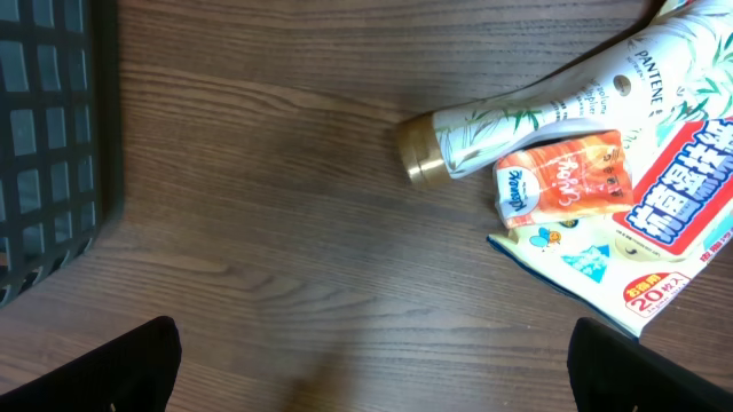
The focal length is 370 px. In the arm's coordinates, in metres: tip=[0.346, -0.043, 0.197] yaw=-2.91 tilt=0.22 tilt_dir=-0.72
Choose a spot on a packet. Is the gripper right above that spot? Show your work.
Packet: pixel (564, 181)
Spot straight below the gripper: (400, 179)
Error right in the image ≈ 0.104 m
Error up in the image ≈ 0.011 m
Image right, in the arm's axes = (cos(yaw), sin(yaw)) = (cos(-2.91), sin(-2.91)) = (-0.973, -0.230)
Image up, in the arm's axes = (-sin(yaw), cos(yaw)) = (0.230, -0.973)
Move = error right × image right + error up × image up = 0.104 × (-0.973, -0.230) + 0.011 × (0.230, -0.973) = (-0.099, -0.035) m
Goal = tip + move = (0.346, -0.043) + (-0.099, -0.035) = (0.247, -0.078) m
Length of the move = √((-0.099)² + (-0.035)²) = 0.105 m
Lined up (within 0.02 m)? 0.105 ≥ 0.02, so no
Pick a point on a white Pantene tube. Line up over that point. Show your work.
White Pantene tube: pixel (655, 81)
Spot straight below the gripper: (400, 179)
Error right in the image ≈ 0.137 m
Error up in the image ≈ 0.070 m
Image right, in the arm's axes = (cos(yaw), sin(yaw)) = (cos(-2.91), sin(-2.91)) = (-0.973, -0.230)
Image up, in the arm's axes = (-sin(yaw), cos(yaw)) = (0.230, -0.973)
Move = error right × image right + error up × image up = 0.137 × (-0.973, -0.230) + 0.070 × (0.230, -0.973) = (-0.117, -0.100) m
Goal = tip + move = (0.346, -0.043) + (-0.117, -0.100) = (0.229, -0.143) m
Length of the move = √((-0.117)² + (-0.100)²) = 0.154 m
Lined up before moving (within 0.02 m)? 0.154 ≥ 0.02, so no
